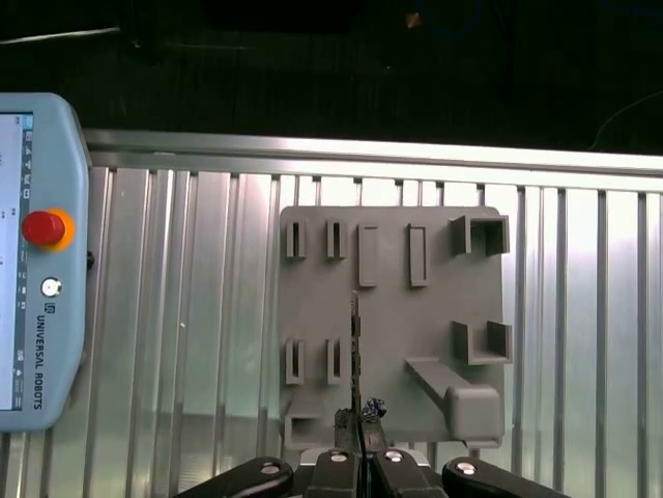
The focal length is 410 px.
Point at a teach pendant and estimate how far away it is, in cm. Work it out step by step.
Location: (41, 260)
Edge pixels: (45, 93), (45, 429)
Size in pixels = 429 - 93 = 336 px
Actual size ≈ 29.1 cm
Distance from the camera = focal length * actual size / size in pixels = 410 * 29.1 / 336 = 35.5 cm
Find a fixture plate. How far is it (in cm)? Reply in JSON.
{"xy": [394, 312], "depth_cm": 38.1}
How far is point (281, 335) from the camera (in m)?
0.379
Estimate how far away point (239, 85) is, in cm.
119.3
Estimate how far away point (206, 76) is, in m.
1.193
